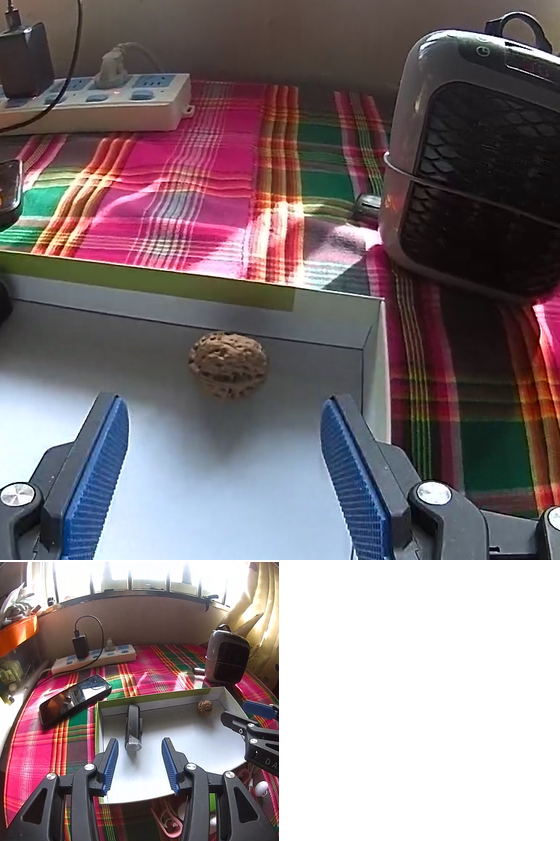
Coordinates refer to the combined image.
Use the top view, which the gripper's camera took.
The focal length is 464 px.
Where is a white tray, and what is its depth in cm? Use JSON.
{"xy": [303, 337], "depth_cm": 20.4}
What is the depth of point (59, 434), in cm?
17.9
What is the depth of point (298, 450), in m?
0.173
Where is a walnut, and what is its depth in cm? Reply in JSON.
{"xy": [228, 365], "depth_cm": 17.3}
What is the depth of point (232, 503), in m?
0.159
